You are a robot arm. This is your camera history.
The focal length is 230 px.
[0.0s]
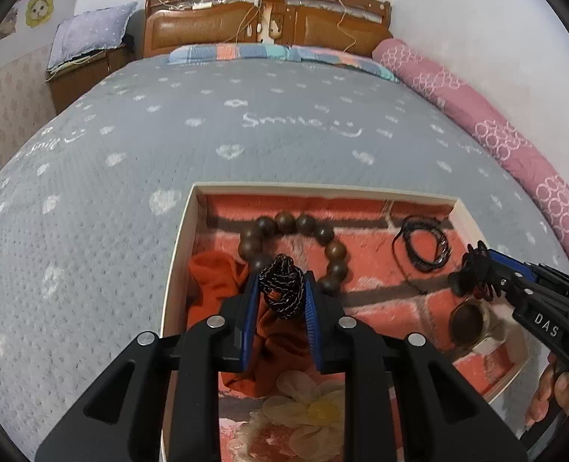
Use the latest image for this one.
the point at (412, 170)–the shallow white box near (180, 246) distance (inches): 14
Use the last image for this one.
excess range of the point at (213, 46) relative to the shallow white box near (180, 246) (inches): 27
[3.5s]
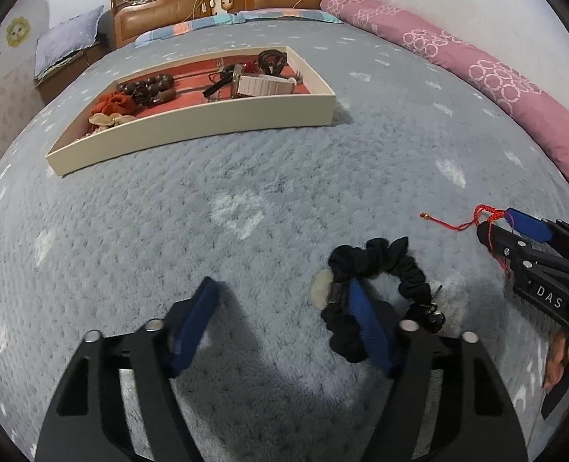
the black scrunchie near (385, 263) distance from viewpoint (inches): 5
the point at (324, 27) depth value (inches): 29
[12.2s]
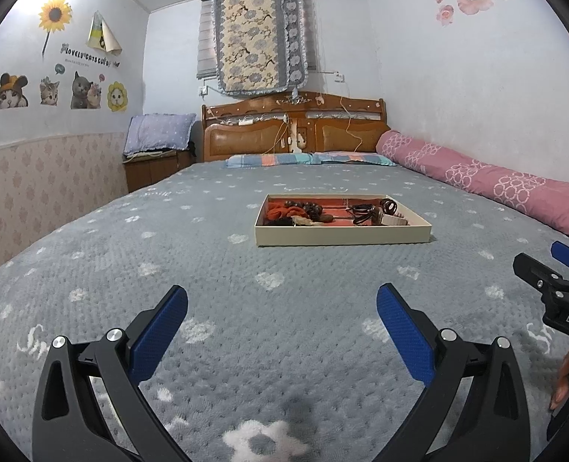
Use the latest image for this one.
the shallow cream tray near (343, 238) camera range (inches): 15
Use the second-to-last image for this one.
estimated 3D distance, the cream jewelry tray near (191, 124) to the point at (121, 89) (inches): 8
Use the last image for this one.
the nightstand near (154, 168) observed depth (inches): 68
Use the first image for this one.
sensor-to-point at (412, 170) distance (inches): 13
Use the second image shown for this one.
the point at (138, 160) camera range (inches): 7
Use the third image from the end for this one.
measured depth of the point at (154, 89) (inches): 21
